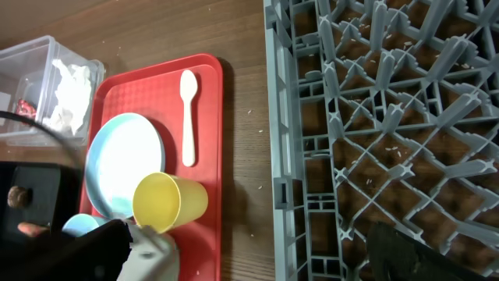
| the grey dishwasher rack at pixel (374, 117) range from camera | 29.2 cm |
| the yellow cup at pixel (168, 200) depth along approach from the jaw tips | 21.3 cm |
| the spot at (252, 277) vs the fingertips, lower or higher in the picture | lower |
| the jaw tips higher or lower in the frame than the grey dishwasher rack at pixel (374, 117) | lower |
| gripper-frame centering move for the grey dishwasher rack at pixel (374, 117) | right: 14.6 cm, down: 2.6 cm |
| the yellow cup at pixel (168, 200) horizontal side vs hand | left |
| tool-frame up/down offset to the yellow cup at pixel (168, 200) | down: 15.3 cm |
